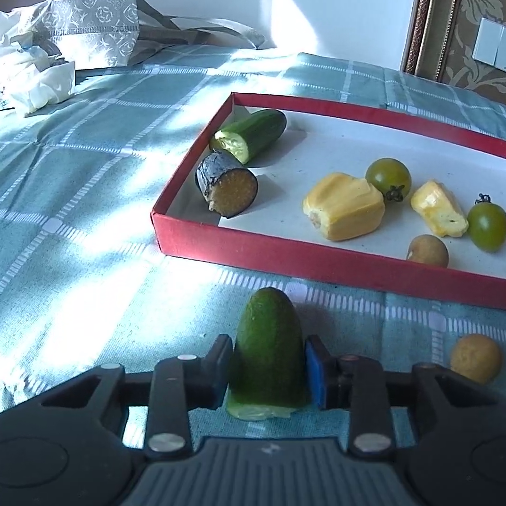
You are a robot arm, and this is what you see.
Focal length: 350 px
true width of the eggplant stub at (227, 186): 4.4 centimetres.
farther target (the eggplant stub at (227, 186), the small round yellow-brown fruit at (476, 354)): The eggplant stub.
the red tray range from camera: 30.6 centimetres.
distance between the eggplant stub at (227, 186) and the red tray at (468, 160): 25.0 centimetres.
